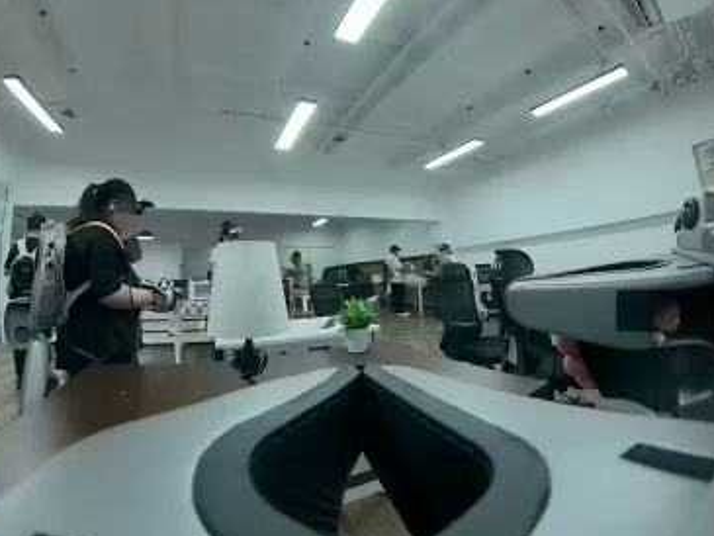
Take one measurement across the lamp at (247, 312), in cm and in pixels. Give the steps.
Real span ~ 14.3 cm
Opposite edges: (210, 312), (286, 312)
Span in pixels = 286 - 210 = 76 px
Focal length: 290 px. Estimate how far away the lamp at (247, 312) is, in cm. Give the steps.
Depth = focal length * real span / span in pixels = 290 * 14.3 / 76 = 54.6 cm
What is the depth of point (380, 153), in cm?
556.7
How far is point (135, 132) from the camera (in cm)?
389.0
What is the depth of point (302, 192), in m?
5.08
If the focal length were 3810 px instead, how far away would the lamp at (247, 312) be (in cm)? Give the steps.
Depth = focal length * real span / span in pixels = 3810 * 14.3 / 76 = 716.9 cm
